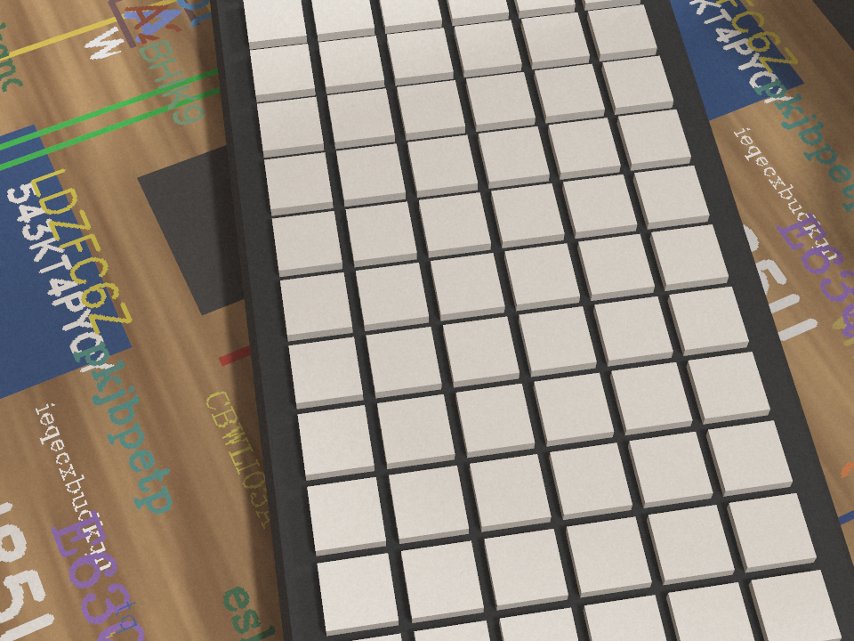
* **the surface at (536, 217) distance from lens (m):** 0.389
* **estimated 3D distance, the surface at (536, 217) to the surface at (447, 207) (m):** 0.023
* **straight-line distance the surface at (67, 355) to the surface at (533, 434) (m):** 0.121
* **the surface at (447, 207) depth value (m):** 0.390
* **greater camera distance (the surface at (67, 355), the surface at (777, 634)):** surface at (67, 355)
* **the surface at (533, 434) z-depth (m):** 0.360
